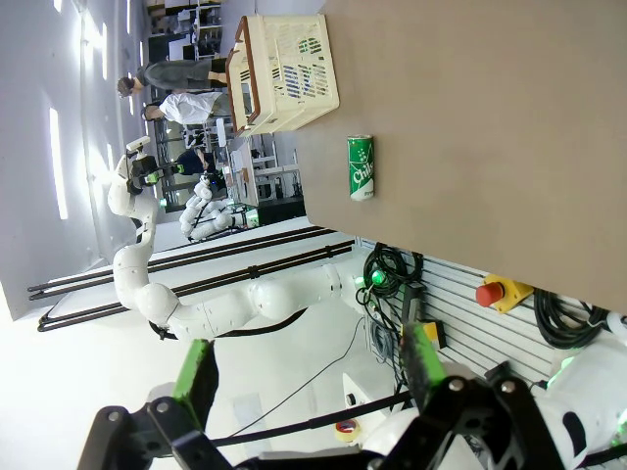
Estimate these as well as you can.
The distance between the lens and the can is 69.4 centimeters.
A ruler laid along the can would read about 13.6 centimeters.
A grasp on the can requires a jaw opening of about 5.1 centimeters.
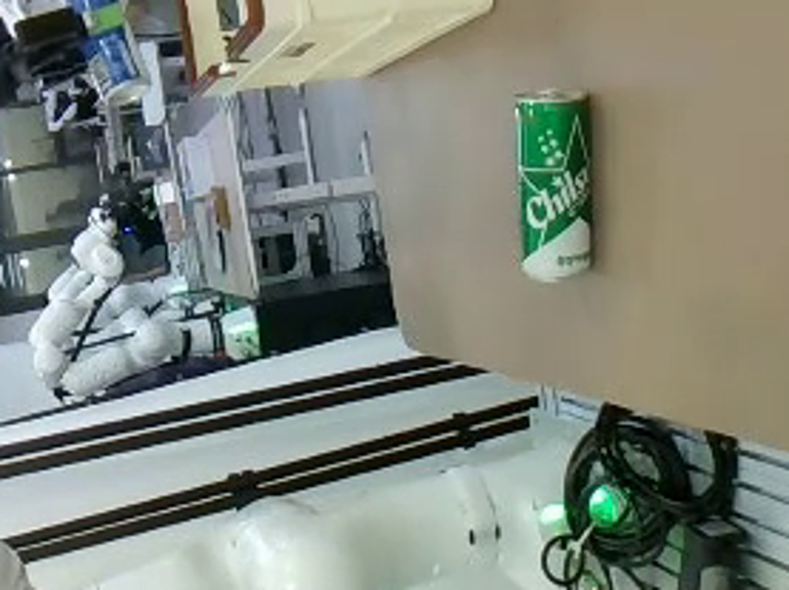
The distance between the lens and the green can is 69.4 centimeters.
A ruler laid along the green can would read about 13.5 centimeters.
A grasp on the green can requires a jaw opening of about 4.9 centimeters.
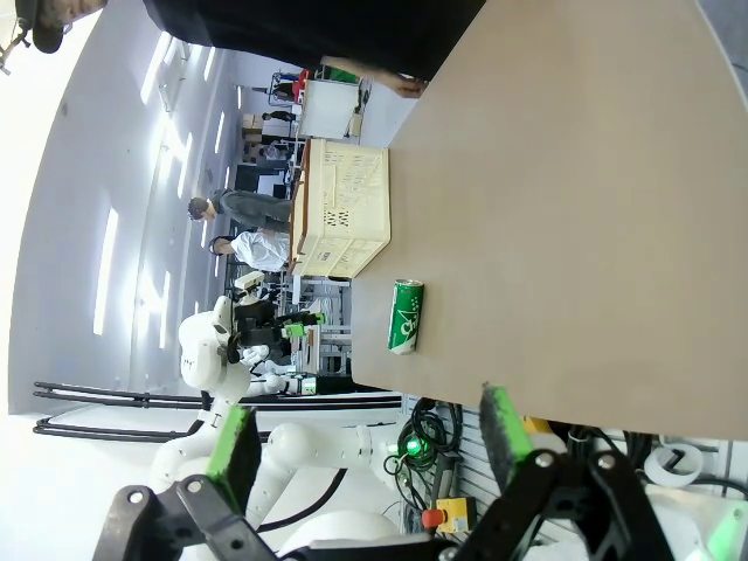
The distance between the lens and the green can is 76.4 centimeters.
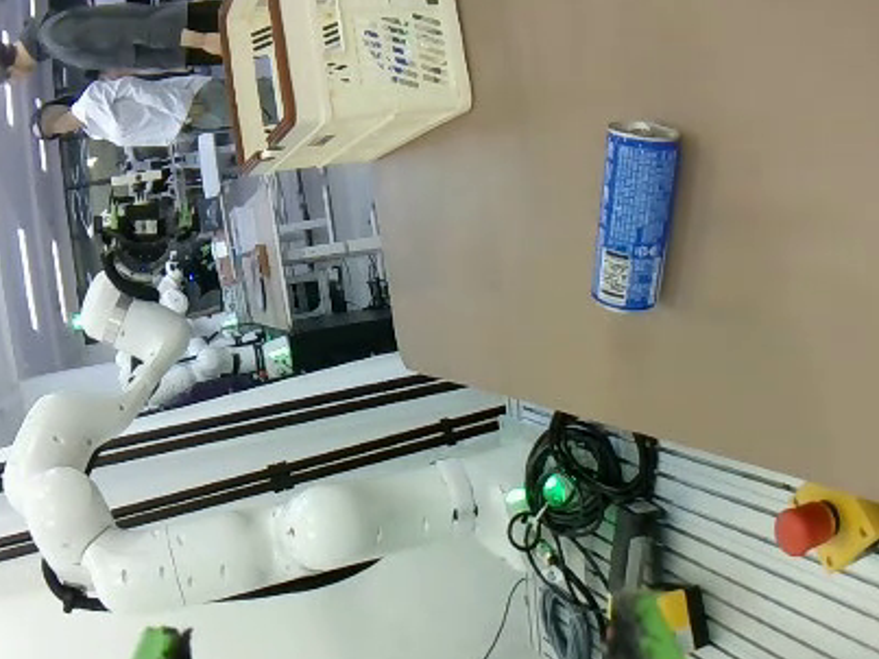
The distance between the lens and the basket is 73.0 centimeters.
